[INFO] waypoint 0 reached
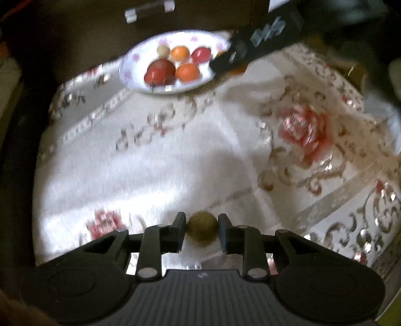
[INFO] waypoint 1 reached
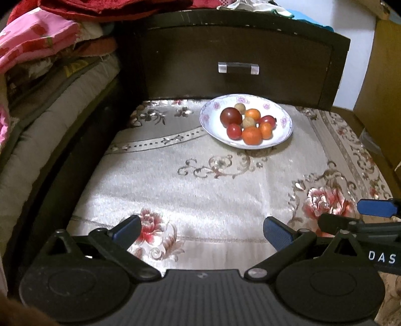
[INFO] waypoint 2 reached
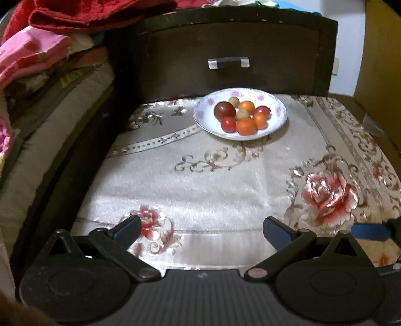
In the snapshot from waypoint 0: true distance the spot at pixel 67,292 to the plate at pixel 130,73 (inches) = 11.7
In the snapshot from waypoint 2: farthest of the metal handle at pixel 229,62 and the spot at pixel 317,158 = metal handle at pixel 229,62
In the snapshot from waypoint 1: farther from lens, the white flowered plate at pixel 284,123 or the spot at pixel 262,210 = white flowered plate at pixel 284,123
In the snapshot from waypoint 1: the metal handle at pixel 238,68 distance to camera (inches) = 13.7
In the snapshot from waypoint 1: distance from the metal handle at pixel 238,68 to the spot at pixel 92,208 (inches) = 15.1
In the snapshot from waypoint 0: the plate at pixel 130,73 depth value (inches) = 9.9
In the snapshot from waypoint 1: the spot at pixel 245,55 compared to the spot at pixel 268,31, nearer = spot at pixel 268,31
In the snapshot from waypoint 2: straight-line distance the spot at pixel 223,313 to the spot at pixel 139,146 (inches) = 13.7
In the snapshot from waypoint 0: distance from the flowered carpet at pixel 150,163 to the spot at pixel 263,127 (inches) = 5.5
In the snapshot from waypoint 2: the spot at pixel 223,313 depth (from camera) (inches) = 1.6
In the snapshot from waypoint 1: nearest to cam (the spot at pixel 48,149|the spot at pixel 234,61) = spot at pixel 48,149
